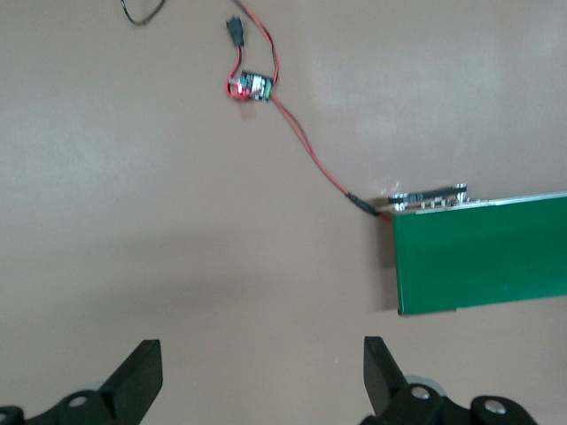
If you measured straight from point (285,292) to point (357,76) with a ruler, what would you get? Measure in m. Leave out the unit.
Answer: 0.360
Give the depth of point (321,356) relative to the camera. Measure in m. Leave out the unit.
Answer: 0.586
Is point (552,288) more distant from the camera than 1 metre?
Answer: No
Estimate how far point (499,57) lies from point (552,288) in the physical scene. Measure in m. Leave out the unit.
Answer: 0.348
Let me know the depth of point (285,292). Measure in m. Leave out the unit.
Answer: 0.570
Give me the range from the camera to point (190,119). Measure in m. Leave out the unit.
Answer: 0.530
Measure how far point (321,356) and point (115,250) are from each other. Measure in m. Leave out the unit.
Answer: 0.388
